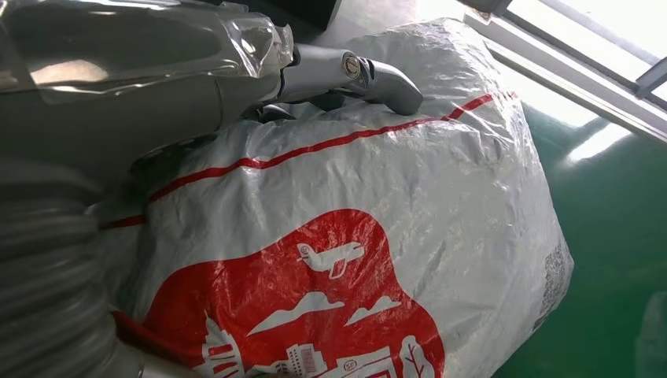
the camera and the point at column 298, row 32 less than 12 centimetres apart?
no
